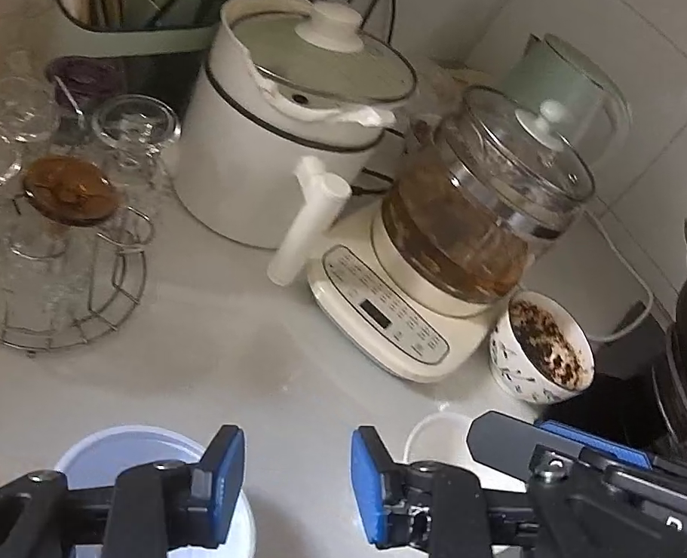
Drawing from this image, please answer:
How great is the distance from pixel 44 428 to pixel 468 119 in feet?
1.292

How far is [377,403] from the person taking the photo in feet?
1.554

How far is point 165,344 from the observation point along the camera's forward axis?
1.355 feet

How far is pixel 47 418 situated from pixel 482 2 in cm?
94.8

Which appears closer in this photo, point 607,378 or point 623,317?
point 607,378

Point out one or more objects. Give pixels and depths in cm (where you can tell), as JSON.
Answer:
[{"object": "pale blue-white bowl", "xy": [120, 460]}, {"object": "chopstick holder", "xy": [120, 8], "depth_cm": 42.5}, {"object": "white pot", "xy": [292, 129], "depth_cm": 42.5}]

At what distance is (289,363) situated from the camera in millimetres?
458

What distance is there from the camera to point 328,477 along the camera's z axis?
40.6 cm

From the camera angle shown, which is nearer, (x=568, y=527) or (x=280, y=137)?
(x=568, y=527)

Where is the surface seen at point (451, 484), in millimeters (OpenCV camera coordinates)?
(21, 38, 101)

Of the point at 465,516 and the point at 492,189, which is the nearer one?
the point at 465,516

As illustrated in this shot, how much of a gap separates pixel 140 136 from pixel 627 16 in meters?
0.859

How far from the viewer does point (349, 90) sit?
41.2cm

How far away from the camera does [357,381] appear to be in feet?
1.575

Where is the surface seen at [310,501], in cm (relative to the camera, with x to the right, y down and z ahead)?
(-2.2, 15.9, 38.6)

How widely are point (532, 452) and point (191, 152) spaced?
39.6 cm

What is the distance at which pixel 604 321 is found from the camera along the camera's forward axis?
2.493ft

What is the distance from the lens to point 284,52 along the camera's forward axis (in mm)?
414
